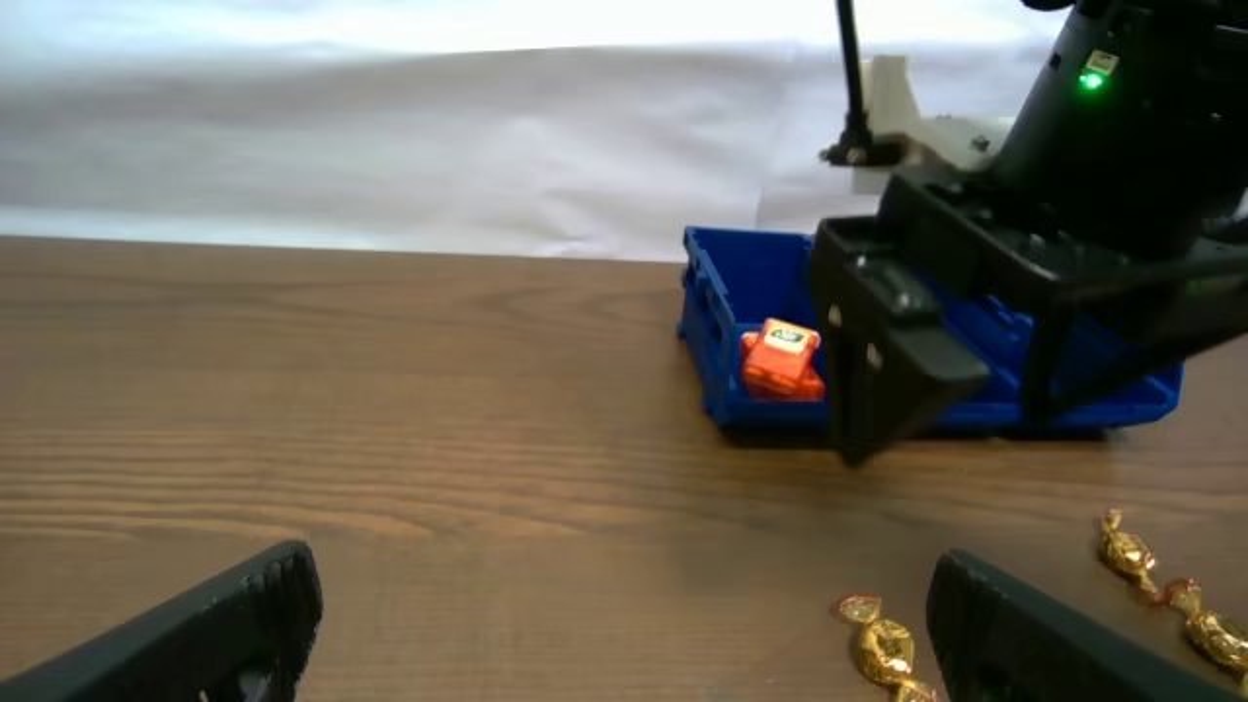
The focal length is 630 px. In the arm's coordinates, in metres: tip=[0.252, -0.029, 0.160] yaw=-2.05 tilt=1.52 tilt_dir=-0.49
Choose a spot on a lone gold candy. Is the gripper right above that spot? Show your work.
Lone gold candy: pixel (880, 644)
Spot straight below the gripper: below the picture
Gap right in the picture ≈ 0.124 m
Gap up in the picture ≈ 0.114 m
Picture right, in the arm's axes = (cos(yaw), sin(yaw)) = (cos(-2.05), sin(-2.05)) = (-0.461, -0.887)
Picture up, in the arm's axes = (-sin(yaw), cos(yaw)) = (0.887, -0.461)
Move = gap right × picture right + gap up × picture up = 0.124 × (-0.461, -0.887) + 0.114 × (0.887, -0.461) = (0.044, -0.163) m
New position = tip + move = (0.252, -0.029) + (0.044, -0.163) = (0.296, -0.192) m
Length of the move = √(0.044² + (-0.163)²) = 0.169 m
Lined up (within 0.02 m)? 0.169 ≥ 0.02, so no
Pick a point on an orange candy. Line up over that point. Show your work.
Orange candy: pixel (784, 359)
Spot straight below the gripper: below the picture
Gap right in the picture ≈ 0.103 m
Gap up in the picture ≈ 0.285 m
Picture right, in the arm's axes = (cos(yaw), sin(yaw)) = (cos(-2.05), sin(-2.05)) = (-0.461, -0.887)
Picture up, in the arm's axes = (-sin(yaw), cos(yaw)) = (0.887, -0.461)
Move = gap right × picture right + gap up × picture up = 0.103 × (-0.461, -0.887) + 0.285 × (0.887, -0.461) = (0.205, -0.223) m
New position = tip + move = (0.252, -0.029) + (0.205, -0.223) = (0.457, -0.252) m
Length of the move = √(0.205² + (-0.223)²) = 0.303 m
Lined up already (within 0.02 m)? 0.303 ≥ 0.02, so no
